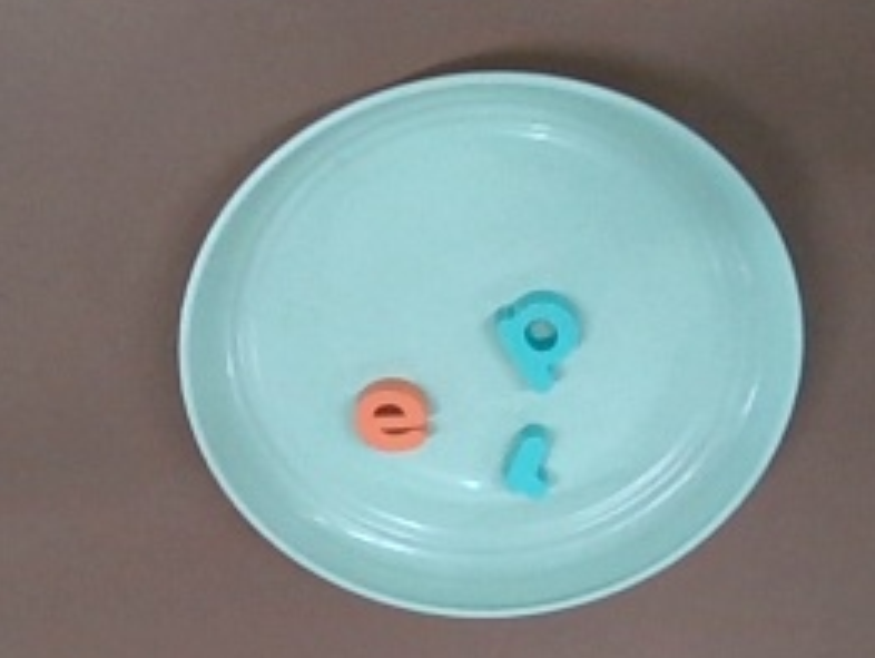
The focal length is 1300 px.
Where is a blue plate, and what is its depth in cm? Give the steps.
Location: (475, 235)
Edges: (182, 345), (799, 345)
Apparent size = 799 - 182 = 617 px
True size: about 19.8 cm
Depth = focal length * true size / apparent size = 1300 * 19.8 / 617 = 41.7 cm
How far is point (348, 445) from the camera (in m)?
0.454
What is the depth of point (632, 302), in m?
0.421
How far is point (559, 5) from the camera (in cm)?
37.3
